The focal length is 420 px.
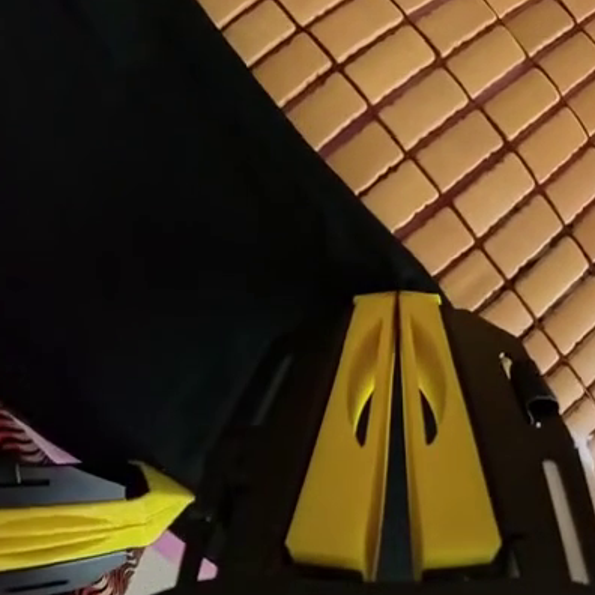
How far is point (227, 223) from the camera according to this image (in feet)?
0.596

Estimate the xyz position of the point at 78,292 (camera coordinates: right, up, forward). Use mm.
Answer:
(-104, 2, 190)

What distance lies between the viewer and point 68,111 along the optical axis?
176mm

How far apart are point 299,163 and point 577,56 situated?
16.1cm

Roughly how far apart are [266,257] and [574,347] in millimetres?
163

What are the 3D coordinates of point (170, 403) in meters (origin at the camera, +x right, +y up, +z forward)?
(-0.062, -0.050, 0.199)

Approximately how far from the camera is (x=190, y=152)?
17.7 cm

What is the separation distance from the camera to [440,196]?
0.183 meters

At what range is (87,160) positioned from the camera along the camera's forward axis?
179 mm

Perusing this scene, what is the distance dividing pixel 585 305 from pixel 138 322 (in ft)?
0.724

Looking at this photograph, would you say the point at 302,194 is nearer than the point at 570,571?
No

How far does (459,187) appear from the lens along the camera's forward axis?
18.2 cm

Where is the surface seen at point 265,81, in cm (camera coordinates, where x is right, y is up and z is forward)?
(-1.8, 9.7, 18.0)

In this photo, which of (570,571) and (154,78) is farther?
(154,78)

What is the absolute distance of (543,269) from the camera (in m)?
0.183

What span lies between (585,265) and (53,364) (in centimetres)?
27.4

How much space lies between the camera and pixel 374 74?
6.97 inches

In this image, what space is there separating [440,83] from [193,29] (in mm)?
117

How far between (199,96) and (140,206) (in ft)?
0.175

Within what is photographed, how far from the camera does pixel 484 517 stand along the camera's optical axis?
0.190 ft

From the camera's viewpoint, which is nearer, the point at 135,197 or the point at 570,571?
the point at 570,571
